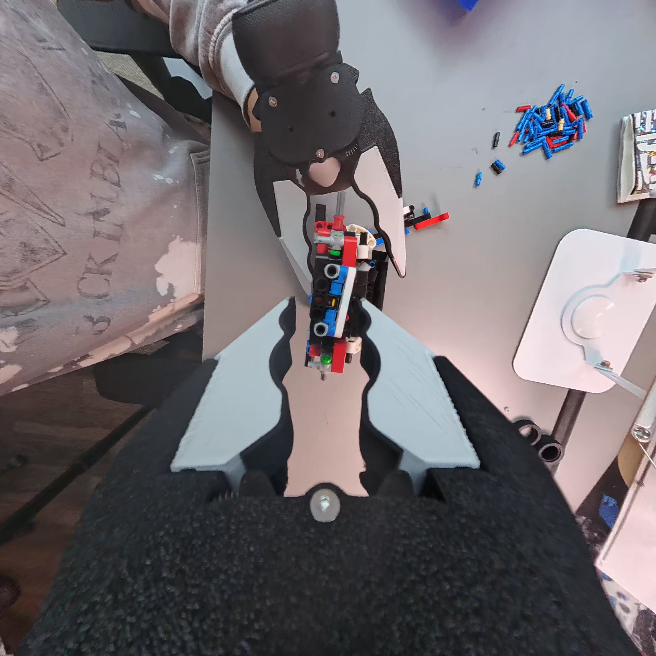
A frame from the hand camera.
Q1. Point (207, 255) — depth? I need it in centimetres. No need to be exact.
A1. 39 cm

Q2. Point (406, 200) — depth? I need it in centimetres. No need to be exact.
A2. 37 cm

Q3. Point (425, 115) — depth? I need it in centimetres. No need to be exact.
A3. 35 cm

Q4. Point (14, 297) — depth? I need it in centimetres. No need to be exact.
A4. 23 cm

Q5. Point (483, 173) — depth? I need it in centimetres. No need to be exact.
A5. 36 cm

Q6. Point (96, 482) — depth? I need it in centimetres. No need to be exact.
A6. 135 cm

